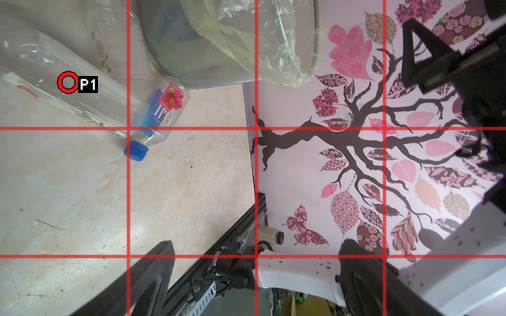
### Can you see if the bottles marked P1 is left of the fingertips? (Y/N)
Y

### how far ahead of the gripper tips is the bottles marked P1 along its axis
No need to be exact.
17 centimeters

